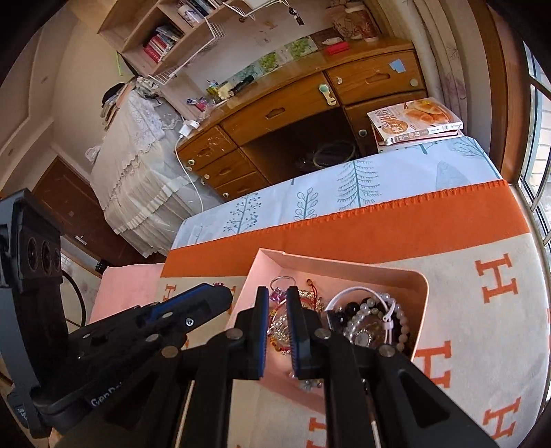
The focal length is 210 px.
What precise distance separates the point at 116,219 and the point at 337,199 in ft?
7.135

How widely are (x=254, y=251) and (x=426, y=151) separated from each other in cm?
30.2

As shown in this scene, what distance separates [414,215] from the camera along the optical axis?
201 millimetres

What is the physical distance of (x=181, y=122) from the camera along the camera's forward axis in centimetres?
106.2

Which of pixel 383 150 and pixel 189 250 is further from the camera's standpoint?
pixel 383 150

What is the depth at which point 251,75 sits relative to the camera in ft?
3.233

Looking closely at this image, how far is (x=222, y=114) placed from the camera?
76.8cm

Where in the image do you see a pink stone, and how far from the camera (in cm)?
[276, 292], 24.9 cm

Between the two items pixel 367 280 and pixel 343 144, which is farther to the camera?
pixel 343 144

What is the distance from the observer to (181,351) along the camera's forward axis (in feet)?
0.223

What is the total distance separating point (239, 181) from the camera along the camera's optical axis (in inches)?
43.23

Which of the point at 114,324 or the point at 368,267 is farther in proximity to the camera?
the point at 368,267

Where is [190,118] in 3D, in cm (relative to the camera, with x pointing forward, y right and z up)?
(105.2, -52.0, 72.1)

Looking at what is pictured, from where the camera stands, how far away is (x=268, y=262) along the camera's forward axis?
0.813 feet

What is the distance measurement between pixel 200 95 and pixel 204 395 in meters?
1.505

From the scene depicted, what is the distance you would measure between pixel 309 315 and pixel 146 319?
0.106m

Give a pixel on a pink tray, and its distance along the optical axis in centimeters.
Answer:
(344, 264), 17.7 centimeters

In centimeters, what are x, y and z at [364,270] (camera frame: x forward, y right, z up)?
(17.1, 7.7, -2.9)

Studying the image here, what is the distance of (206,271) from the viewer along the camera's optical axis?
357 millimetres
